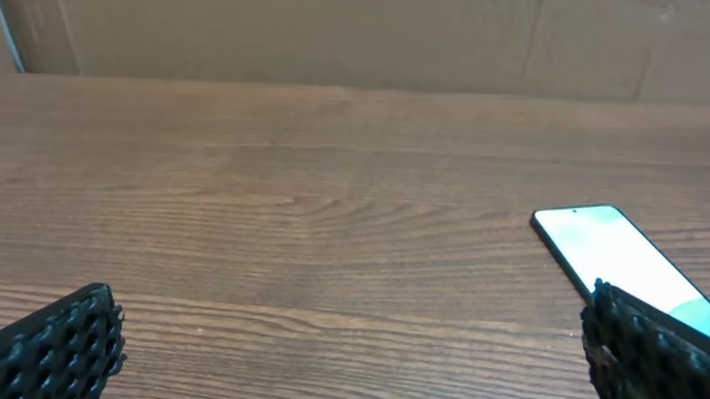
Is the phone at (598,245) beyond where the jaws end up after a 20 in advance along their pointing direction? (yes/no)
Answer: no
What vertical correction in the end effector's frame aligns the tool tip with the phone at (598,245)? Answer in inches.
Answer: 5.7 in down
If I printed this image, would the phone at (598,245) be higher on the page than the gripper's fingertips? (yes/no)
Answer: yes
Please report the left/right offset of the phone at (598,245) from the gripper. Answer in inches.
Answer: 7.6 in to the right
